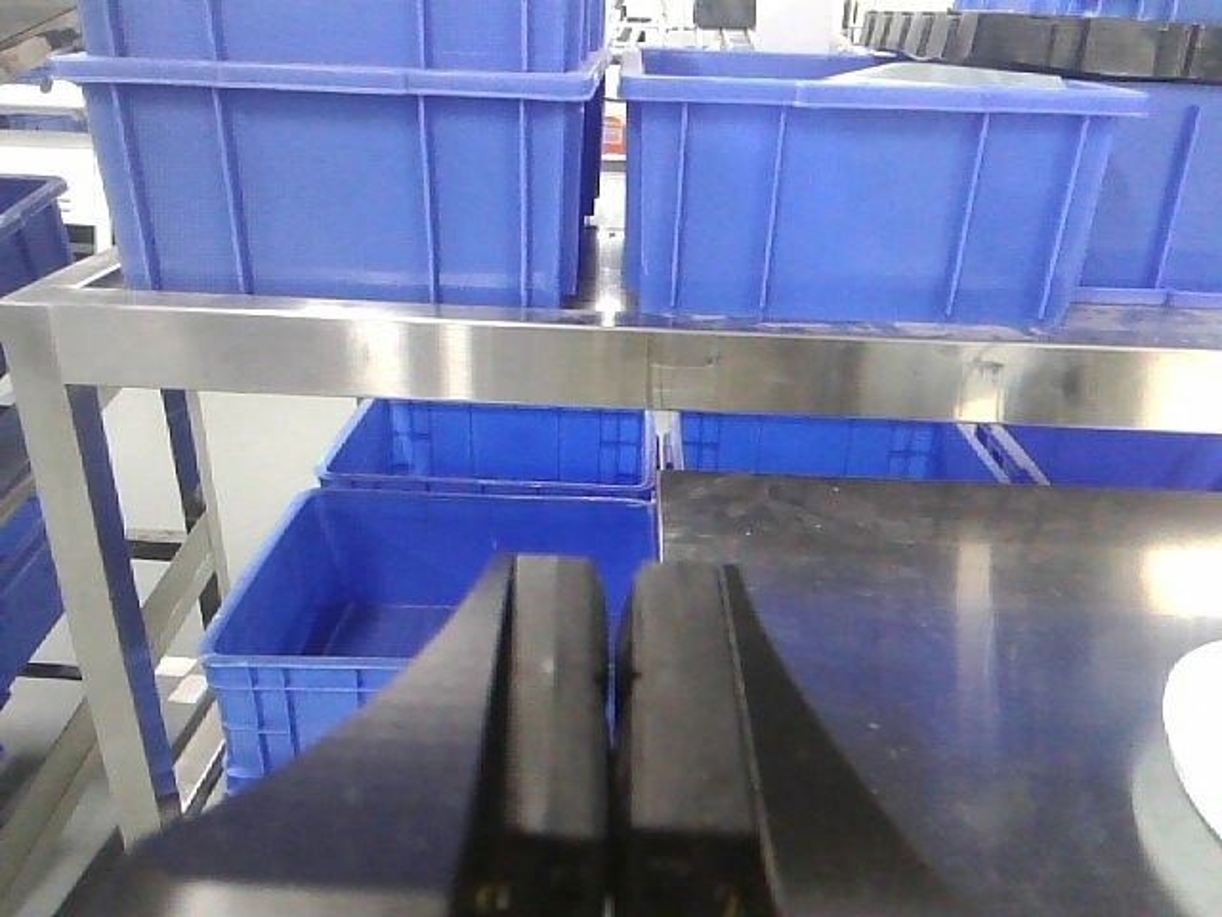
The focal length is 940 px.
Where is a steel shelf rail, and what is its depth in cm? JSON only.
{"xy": [1131, 367], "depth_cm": 62.3}
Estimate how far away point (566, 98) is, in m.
0.606
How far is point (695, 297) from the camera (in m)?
0.685
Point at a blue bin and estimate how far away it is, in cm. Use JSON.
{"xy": [795, 195], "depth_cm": 65.6}
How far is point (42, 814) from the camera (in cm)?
110.3
